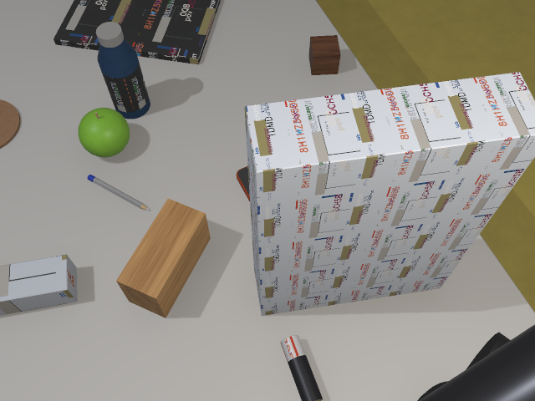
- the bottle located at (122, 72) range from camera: 69.3 centimetres
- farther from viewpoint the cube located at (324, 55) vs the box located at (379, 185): the cube
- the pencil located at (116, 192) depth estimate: 70.2 centimetres
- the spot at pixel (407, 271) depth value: 57.9 centimetres
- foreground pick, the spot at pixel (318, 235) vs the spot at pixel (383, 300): the spot at pixel (318, 235)
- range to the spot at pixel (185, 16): 85.7 centimetres
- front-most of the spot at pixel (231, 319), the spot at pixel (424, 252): the spot at pixel (424, 252)
